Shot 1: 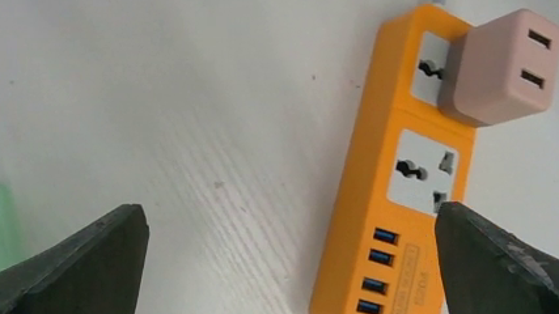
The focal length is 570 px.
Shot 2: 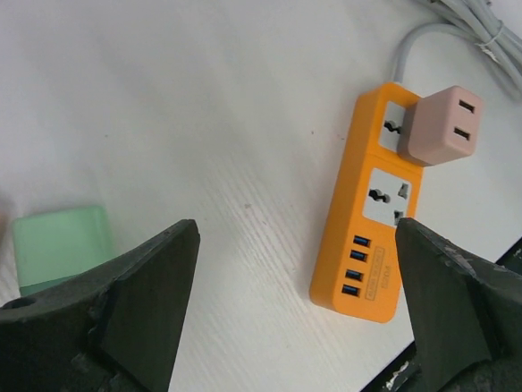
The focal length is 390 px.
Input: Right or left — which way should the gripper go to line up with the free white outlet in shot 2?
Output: Right
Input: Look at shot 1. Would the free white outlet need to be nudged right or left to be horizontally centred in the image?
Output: Left
